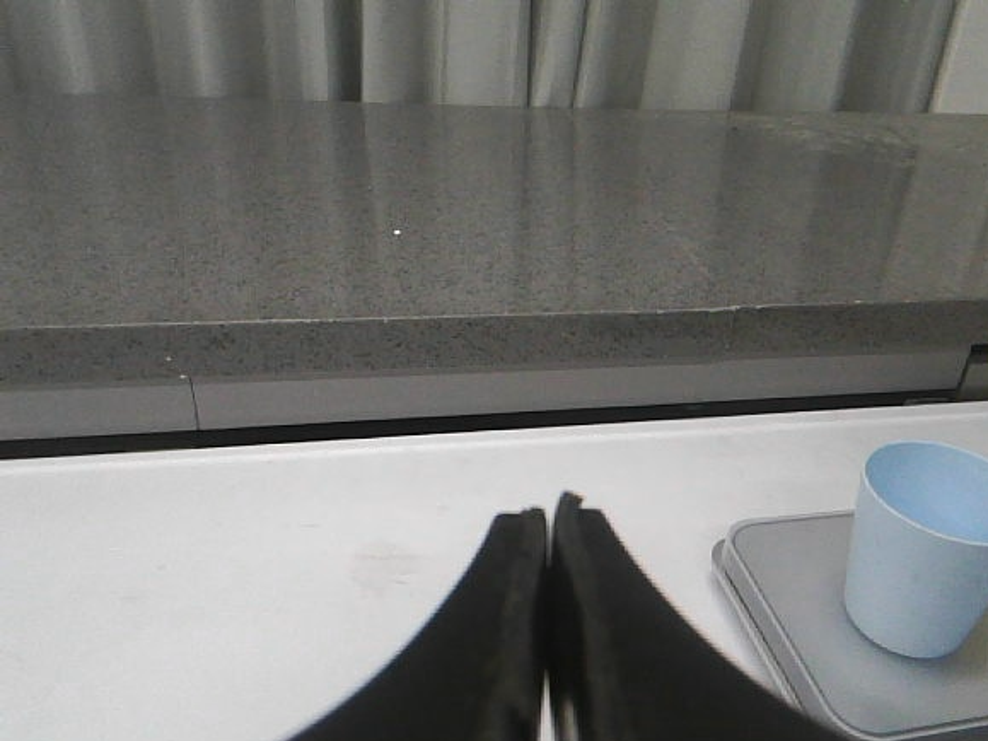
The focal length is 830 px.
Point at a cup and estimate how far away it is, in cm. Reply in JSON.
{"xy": [964, 542], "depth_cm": 34.5}
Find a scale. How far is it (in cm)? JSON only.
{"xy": [987, 721], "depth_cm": 37.2}
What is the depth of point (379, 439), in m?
0.593
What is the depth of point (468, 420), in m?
0.612
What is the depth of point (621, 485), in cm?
56.5
